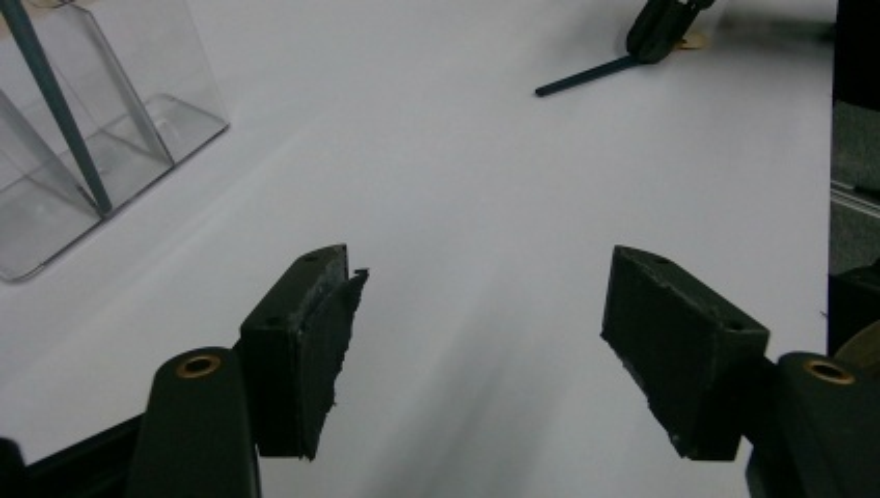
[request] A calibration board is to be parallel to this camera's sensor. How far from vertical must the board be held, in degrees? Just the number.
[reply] 53
